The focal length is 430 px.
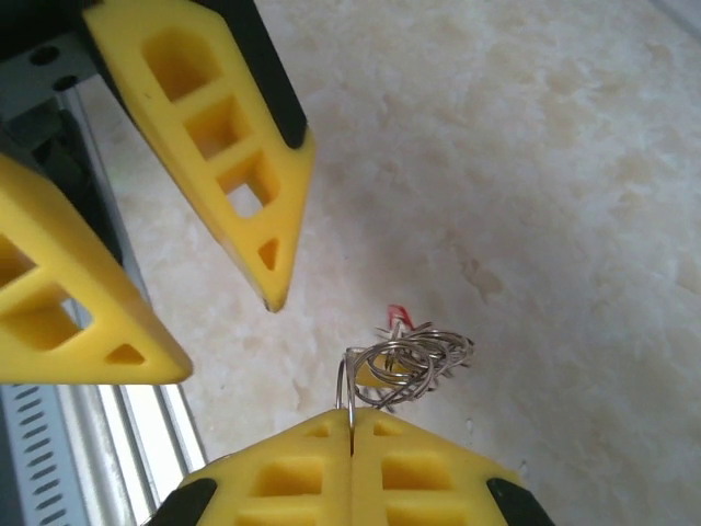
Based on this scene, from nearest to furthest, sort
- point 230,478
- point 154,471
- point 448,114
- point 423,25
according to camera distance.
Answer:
point 230,478 < point 154,471 < point 448,114 < point 423,25

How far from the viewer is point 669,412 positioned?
0.353m

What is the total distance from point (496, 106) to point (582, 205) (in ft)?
0.478

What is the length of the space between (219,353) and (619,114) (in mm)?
496

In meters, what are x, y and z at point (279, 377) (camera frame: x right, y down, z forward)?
(-0.059, 0.091, 0.356)

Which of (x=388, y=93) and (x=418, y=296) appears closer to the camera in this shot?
(x=418, y=296)

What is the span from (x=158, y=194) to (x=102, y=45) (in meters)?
0.388

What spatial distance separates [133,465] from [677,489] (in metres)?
0.420

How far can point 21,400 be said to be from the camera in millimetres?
343

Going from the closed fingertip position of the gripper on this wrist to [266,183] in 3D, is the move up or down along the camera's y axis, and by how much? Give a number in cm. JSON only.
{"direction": "up", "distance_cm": 5.3}

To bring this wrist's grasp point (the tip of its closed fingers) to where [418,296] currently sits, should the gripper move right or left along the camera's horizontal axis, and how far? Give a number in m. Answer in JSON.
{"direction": "right", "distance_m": 0.061}

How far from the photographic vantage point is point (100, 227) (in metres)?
0.405

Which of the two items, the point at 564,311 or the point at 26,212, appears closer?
the point at 26,212

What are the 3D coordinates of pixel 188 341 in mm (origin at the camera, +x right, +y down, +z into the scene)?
(-138, 63, 366)

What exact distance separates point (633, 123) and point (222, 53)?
54.0 centimetres

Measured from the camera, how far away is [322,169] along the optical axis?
44.1cm

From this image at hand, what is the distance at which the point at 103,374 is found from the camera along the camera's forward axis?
78mm

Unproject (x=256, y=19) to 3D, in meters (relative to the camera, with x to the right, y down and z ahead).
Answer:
(-0.017, -0.046, 0.079)

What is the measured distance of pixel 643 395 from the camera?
1.174 ft

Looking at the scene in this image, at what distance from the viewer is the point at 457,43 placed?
522 millimetres

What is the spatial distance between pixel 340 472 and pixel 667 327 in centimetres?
42.8

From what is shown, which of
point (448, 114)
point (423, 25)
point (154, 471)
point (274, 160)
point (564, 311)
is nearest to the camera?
point (274, 160)

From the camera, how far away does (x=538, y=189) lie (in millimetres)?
439

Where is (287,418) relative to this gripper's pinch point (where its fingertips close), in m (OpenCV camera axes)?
(-0.051, 0.085, 0.250)

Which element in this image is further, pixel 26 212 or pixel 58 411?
pixel 58 411

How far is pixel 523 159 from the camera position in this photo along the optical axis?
45.3 centimetres

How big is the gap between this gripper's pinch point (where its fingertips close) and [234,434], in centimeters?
27.8
